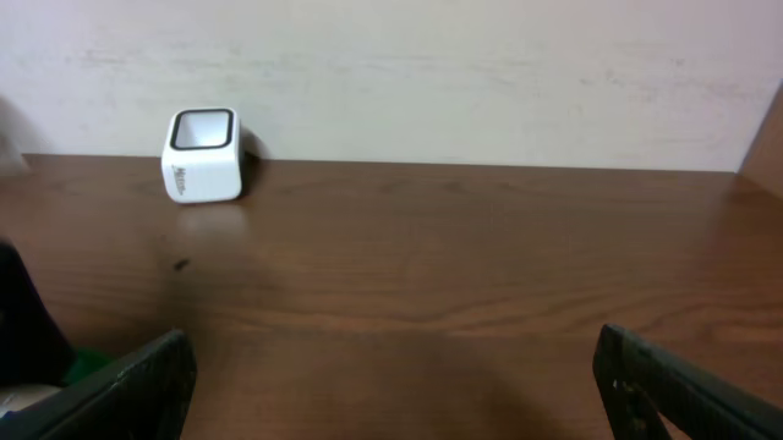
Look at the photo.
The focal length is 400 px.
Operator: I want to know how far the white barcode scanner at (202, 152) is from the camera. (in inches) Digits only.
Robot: 18.5
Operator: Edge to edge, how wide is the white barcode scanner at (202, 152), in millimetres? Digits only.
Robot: 89
